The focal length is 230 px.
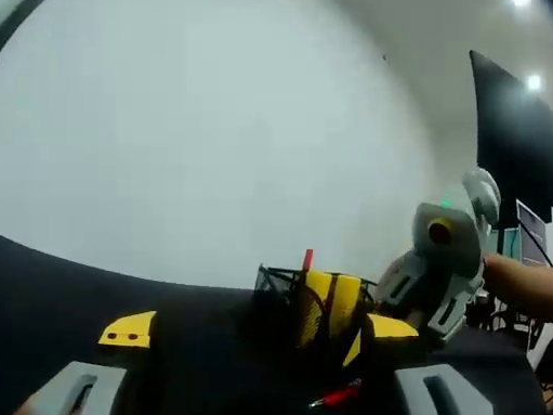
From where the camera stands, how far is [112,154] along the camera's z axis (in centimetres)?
36.7

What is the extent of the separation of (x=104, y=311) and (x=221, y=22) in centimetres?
75.4

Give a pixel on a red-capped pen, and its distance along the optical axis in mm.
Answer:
[307,260], 279 mm

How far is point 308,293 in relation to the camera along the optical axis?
0.242 m

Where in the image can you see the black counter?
(5,290)

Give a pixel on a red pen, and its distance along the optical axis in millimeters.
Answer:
[338,396], 148 millimeters

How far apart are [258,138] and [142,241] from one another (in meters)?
0.390

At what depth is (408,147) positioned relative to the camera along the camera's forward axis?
4.465 ft

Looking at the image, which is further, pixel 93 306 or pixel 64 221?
pixel 64 221

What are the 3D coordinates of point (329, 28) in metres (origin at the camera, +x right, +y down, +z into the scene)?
(0.282, -0.882, 0.859)

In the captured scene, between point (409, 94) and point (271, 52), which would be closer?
point (271, 52)

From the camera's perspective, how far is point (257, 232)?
23.55 inches

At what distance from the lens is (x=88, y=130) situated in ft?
1.075

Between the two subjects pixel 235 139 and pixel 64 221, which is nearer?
pixel 64 221

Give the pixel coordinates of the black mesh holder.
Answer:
(311, 303)

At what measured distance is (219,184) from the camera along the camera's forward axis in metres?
0.528

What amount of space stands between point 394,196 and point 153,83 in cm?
121.4

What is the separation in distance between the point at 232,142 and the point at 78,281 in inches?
17.94

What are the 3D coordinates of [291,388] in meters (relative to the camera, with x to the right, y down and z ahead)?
(0.018, 0.164, 0.162)

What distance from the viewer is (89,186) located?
338 millimetres

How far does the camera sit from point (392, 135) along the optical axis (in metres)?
1.173
